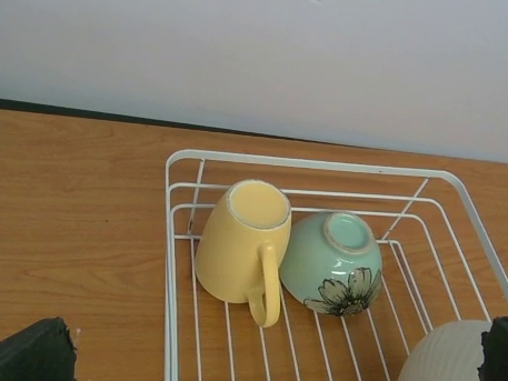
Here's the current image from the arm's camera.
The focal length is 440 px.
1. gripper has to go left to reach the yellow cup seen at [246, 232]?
yes
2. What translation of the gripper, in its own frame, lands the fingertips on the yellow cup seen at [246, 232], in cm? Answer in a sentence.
The fingertips will meet the yellow cup seen at [246, 232] after a gripper-frame move of 2.2 cm to the left, 11.1 cm down and 23.4 cm forward.
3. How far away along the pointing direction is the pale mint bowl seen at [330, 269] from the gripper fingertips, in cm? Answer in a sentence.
The along-axis distance from the fingertips to the pale mint bowl seen at [330, 269] works out to 28.0 cm.
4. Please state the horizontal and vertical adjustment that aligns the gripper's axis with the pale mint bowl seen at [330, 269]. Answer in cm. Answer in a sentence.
The sideways and vertical offset from the gripper's axis to the pale mint bowl seen at [330, 269] is 5.6 cm to the right and 17.9 cm down.
